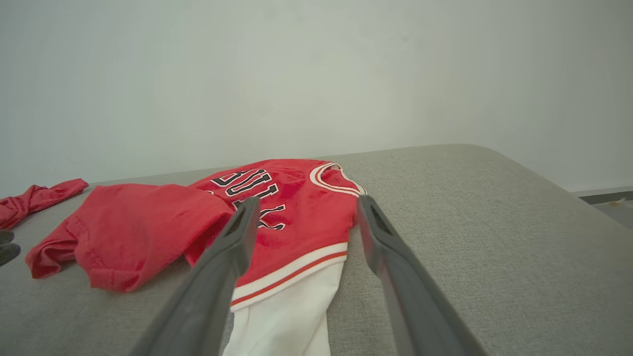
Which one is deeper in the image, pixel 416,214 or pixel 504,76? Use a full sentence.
Comparing pixel 504,76 with pixel 416,214, the object at greater depth is pixel 504,76.
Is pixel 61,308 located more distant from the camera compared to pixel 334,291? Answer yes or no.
yes
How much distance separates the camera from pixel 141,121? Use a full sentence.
The range from the camera to pixel 141,121 is 64.6 cm.
